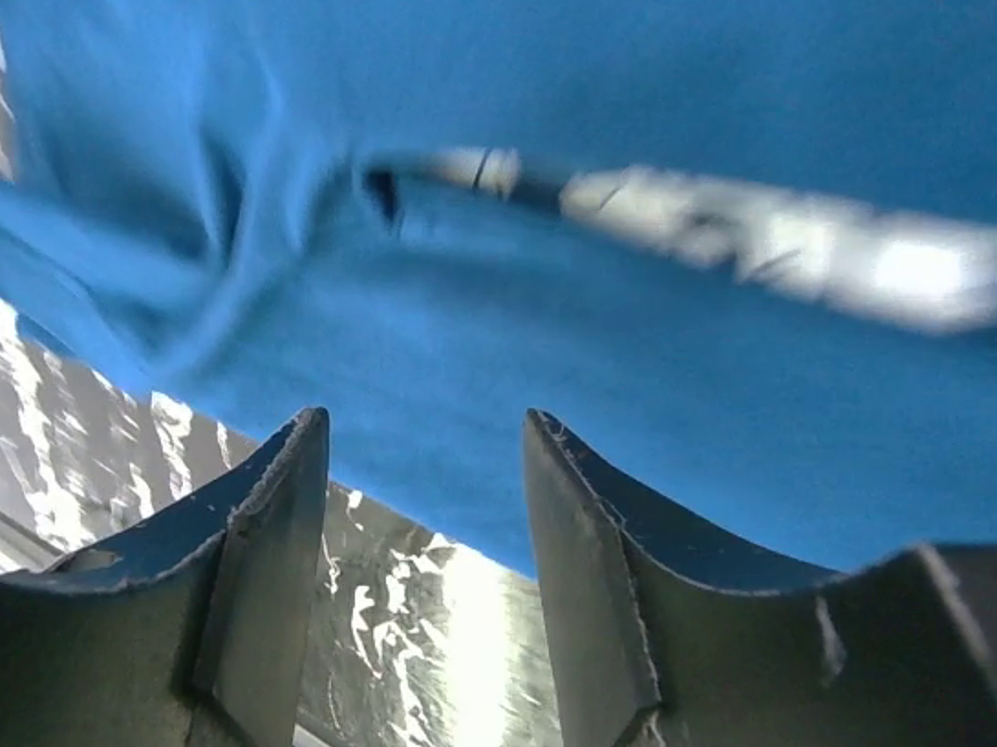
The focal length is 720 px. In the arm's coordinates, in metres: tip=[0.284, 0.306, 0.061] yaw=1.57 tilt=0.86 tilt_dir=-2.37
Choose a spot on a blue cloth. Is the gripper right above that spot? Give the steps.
Blue cloth: pixel (224, 52)
Going straight down, the gripper lands at: (531, 373)
Error right in the picture ~ -0.099 m
Error up in the picture ~ 0.081 m
Picture right, in the arm's axes = (cos(yaw), sin(yaw)) = (cos(1.57), sin(1.57)) = (0.001, 1.000)
Picture up, in the arm's axes = (-sin(yaw), cos(yaw)) = (-1.000, 0.001)
Move = error right * picture right + error up * picture up = -0.099 * (0.001, 1.000) + 0.081 * (-1.000, 0.001) = (-0.081, -0.099) m
New position = tip + move = (0.284, 0.306) + (-0.081, -0.099) = (0.203, 0.207) m
Distance to move = sqrt((-0.081)**2 + (-0.099)**2) = 0.128 m
Lined up (within 0.02 m)? 0.128 >= 0.02, so no
